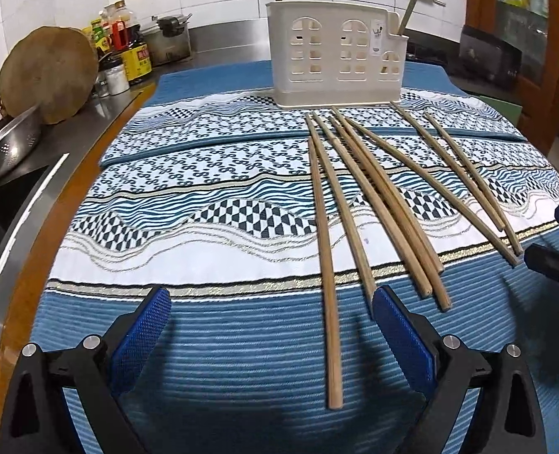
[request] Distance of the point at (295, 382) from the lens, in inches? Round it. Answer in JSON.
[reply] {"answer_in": 4}
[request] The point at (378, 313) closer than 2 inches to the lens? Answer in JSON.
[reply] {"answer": false}
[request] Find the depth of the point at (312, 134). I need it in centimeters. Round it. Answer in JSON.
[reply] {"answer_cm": 25}
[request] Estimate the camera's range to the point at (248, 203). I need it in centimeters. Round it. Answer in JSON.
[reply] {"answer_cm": 19}
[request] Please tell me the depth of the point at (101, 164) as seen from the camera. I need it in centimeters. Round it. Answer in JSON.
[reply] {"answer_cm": 25}
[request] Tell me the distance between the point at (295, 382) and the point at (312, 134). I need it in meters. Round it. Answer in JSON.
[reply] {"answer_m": 0.23}
